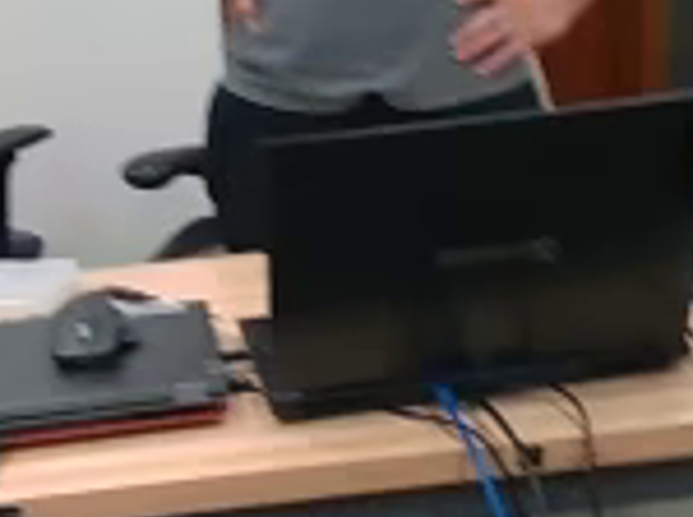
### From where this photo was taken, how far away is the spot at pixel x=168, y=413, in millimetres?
Around 1128 mm.

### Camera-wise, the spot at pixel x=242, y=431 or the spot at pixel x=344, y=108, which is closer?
The spot at pixel x=242, y=431 is nearer.

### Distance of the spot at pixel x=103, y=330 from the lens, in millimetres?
1194 mm from the camera.

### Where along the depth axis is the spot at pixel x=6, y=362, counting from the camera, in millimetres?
It's about 1199 mm away.

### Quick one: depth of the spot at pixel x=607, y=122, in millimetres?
It's about 1064 mm away.

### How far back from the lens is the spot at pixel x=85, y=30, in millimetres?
About 3143 mm.

